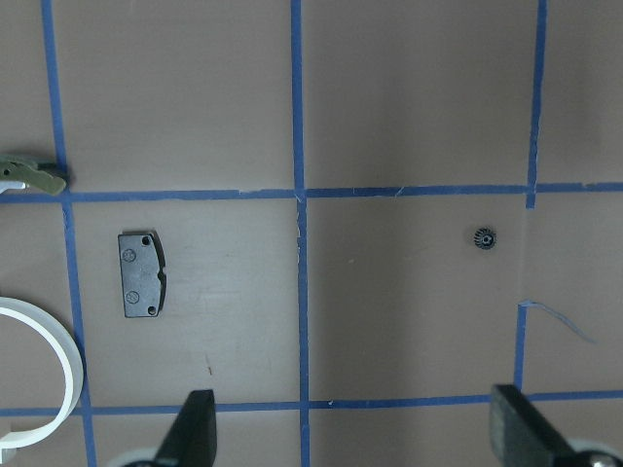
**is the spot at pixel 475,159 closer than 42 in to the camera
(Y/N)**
Y

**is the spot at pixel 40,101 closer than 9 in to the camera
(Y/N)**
N

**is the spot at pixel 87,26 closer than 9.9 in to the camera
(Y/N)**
N

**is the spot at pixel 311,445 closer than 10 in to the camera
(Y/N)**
N

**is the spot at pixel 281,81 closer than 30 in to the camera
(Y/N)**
Y

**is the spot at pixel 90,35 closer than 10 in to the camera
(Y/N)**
N

